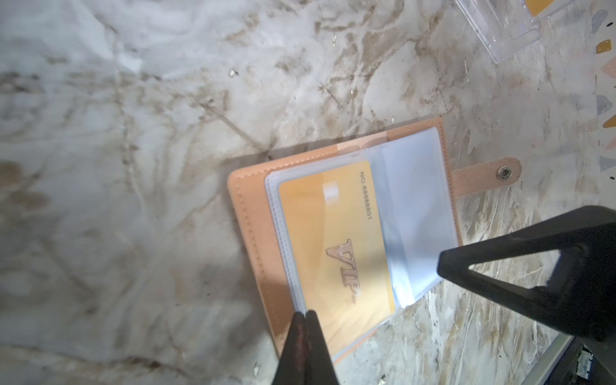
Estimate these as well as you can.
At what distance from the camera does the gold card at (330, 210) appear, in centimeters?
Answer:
That's 10.6 cm.
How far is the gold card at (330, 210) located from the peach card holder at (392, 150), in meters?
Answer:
Somewhere around 0.058 m.
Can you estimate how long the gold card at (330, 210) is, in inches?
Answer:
My estimate is 3.3 in.
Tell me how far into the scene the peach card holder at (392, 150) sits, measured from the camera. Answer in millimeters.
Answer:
Its depth is about 131 mm.
